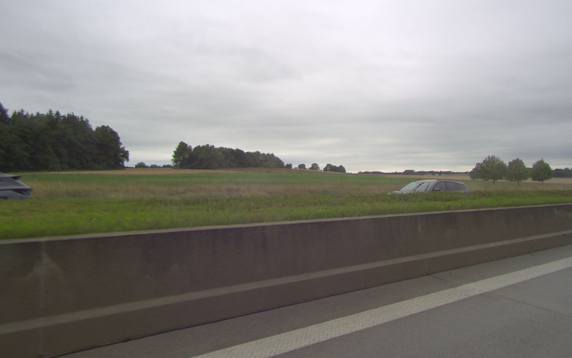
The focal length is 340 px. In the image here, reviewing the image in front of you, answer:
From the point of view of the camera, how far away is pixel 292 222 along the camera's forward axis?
4299 millimetres

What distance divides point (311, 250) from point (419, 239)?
2192 mm

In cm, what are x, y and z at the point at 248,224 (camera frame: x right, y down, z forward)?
(-45, 51, 405)

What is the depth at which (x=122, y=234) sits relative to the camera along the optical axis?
3295mm

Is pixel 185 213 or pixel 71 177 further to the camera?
pixel 71 177

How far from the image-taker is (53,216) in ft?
12.9

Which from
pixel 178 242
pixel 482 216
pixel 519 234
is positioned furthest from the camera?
pixel 519 234

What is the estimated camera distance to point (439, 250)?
5766 mm

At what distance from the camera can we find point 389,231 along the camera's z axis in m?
5.16

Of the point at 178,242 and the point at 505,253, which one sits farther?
the point at 505,253

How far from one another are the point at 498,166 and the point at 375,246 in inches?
3028

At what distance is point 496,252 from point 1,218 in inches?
307

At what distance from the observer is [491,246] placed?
6532 mm

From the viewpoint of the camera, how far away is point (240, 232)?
3.81 metres

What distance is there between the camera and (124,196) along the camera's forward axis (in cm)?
568

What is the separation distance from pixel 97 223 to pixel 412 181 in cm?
4516

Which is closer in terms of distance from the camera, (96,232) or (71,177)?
(96,232)

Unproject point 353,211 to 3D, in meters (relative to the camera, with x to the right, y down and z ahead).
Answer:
(1.00, 0.46, 5.12)

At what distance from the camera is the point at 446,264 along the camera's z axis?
19.1 feet

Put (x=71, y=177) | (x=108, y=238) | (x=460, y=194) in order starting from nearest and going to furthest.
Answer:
(x=108, y=238) → (x=460, y=194) → (x=71, y=177)

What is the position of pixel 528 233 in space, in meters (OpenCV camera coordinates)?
(5.23, 1.12, 7.64)

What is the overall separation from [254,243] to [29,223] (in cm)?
221

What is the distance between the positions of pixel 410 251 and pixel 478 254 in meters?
1.91
